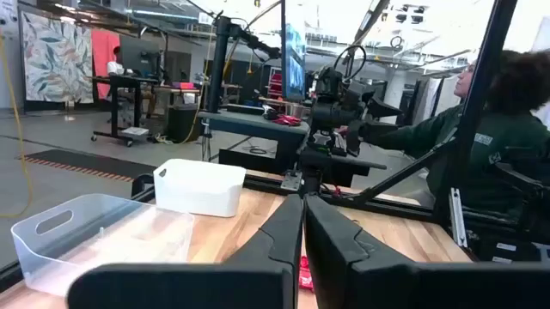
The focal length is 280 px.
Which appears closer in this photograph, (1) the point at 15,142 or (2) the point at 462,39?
(1) the point at 15,142

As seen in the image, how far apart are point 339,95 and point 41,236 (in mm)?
637

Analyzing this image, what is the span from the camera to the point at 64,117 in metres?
5.081

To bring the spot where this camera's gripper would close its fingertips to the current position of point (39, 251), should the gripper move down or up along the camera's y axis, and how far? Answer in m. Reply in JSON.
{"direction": "down", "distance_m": 0.111}

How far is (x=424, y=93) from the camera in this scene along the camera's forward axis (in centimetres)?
454.5

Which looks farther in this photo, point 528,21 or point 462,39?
point 462,39

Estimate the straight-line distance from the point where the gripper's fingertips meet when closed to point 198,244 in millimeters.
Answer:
448

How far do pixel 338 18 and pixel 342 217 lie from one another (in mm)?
4769

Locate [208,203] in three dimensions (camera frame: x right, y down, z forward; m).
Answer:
(-0.150, 0.102, 0.606)

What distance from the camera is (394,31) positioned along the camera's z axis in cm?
444.2

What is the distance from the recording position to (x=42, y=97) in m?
5.049

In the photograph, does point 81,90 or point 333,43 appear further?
point 81,90

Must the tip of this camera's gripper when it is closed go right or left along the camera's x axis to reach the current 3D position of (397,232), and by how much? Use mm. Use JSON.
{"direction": "right", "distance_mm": 280}

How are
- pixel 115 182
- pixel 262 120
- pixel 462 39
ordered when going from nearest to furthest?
pixel 262 120 → pixel 115 182 → pixel 462 39

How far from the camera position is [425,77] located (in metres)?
4.520

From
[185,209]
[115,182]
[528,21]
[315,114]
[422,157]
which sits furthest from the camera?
[528,21]

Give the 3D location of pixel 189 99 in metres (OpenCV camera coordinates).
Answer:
(-1.459, -0.965, 4.615)

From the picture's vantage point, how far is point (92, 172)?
2.956 m

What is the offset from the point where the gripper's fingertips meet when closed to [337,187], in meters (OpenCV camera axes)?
(0.174, 0.074, 0.746)

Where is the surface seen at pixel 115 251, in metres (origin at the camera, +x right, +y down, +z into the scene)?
(-0.264, 0.155, 0.450)

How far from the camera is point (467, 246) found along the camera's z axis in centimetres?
64.3

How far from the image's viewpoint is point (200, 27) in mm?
4932

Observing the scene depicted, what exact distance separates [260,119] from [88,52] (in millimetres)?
6052

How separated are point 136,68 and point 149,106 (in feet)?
2.984

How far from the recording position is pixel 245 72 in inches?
180.26

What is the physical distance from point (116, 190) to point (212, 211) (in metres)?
2.444

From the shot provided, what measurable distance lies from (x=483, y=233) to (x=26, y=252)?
955 mm
